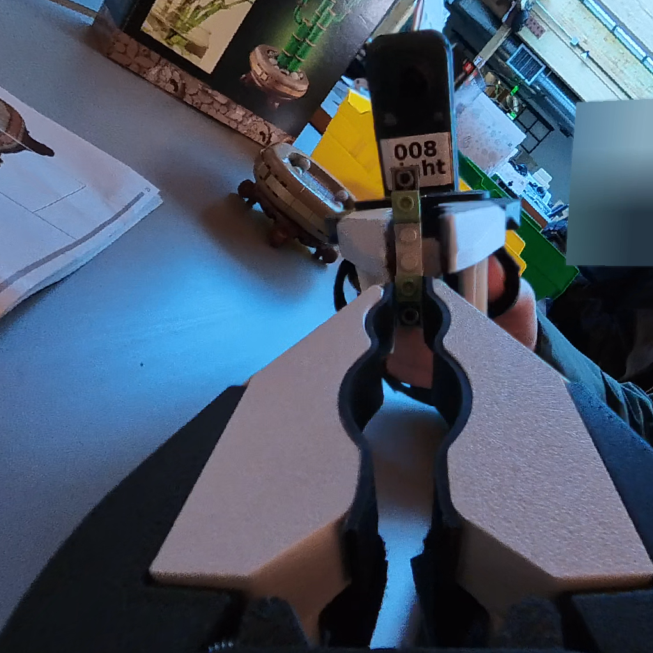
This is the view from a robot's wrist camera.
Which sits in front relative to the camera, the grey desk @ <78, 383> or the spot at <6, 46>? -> the grey desk @ <78, 383>
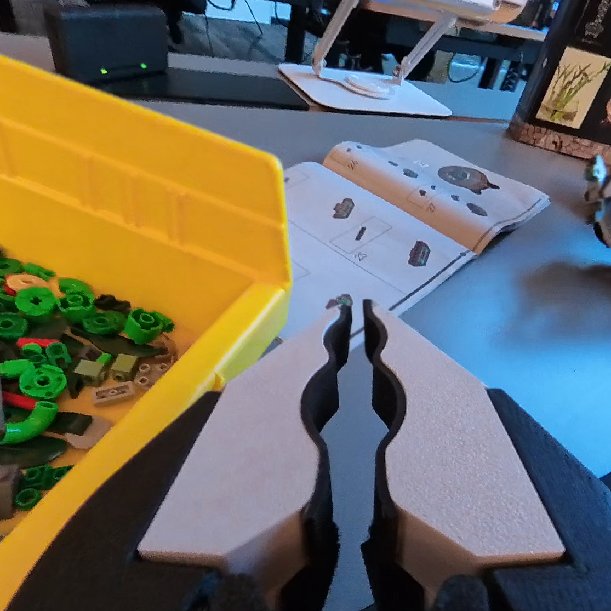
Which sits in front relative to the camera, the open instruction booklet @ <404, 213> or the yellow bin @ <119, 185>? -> the yellow bin
